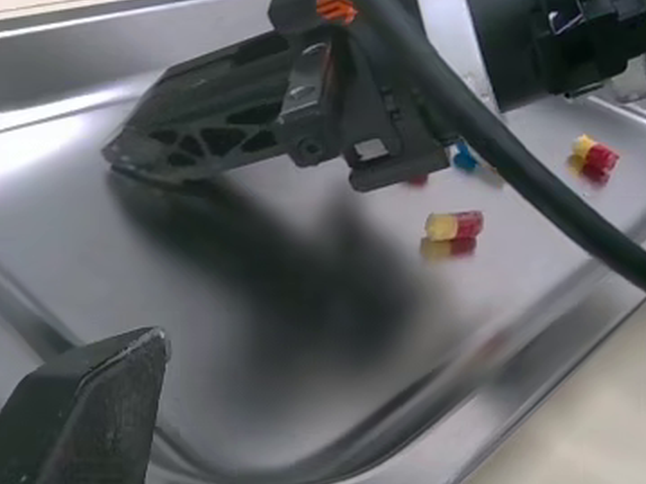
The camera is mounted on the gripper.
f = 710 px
> Please report the distance between the lens and pixel [436, 457].
Options: 12 centimetres | 6 centimetres | 8 centimetres | 4 centimetres
12 centimetres
> Please report the distance between the lens and pixel [272, 380].
Options: 16 centimetres | 26 centimetres
16 centimetres
> Please report the distance between the lens and pixel [418, 78].
Options: 5 centimetres | 1 centimetre | 2 centimetres | 10 centimetres
10 centimetres
> Please report the distance between the lens and pixel [483, 114].
Options: 18 centimetres | 63 centimetres | 34 centimetres | 10 centimetres
10 centimetres
> Please report the distance between the lens and pixel [528, 283].
Options: 20 centimetres | 11 centimetres
20 centimetres
> Please report the distance between the lens and pixel [535, 421].
Options: 43 centimetres | 16 centimetres | 26 centimetres | 10 centimetres
16 centimetres
> Tell me if pixel [108, 78] is nearer to the camera than 50 centimetres.
Options: Yes | No
Yes
> Could you tell me how far apart pixel [418, 78] and pixel [483, 114] really are? Measure in cm. No need to be exact.
1 centimetre
